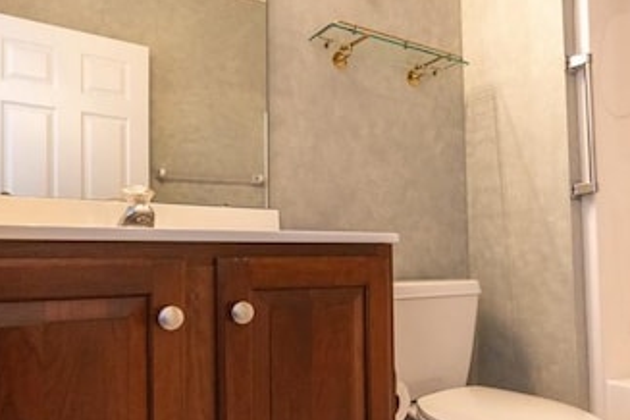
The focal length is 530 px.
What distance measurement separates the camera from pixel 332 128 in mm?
1630

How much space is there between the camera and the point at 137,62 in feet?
4.54

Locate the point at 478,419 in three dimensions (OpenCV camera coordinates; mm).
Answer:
(372, 472, 1123)

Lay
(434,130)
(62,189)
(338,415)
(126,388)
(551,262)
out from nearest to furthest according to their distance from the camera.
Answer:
(126,388) → (338,415) → (62,189) → (551,262) → (434,130)

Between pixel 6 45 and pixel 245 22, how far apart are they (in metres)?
0.58

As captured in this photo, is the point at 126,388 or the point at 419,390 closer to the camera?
the point at 126,388

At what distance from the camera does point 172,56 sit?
1430mm

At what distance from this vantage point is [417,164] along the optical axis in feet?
5.80

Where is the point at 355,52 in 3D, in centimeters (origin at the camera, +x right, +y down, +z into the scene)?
(14, -49, 170)

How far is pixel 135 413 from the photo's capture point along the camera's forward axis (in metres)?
0.75

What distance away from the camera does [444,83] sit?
73.5 inches

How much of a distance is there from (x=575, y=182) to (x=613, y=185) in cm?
14

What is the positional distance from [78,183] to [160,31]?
454mm

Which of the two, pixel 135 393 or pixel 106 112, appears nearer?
pixel 135 393

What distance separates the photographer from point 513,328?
1.64 metres

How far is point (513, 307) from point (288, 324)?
1041 millimetres

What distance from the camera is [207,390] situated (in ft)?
2.63

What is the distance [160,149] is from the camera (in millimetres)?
1380

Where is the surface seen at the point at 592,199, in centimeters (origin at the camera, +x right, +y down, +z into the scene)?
(83, -3, 151)

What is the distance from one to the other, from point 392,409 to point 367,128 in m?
0.96

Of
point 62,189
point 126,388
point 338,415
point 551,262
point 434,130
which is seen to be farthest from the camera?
point 434,130

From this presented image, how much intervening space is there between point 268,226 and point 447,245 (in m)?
0.68

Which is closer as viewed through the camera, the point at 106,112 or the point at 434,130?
the point at 106,112
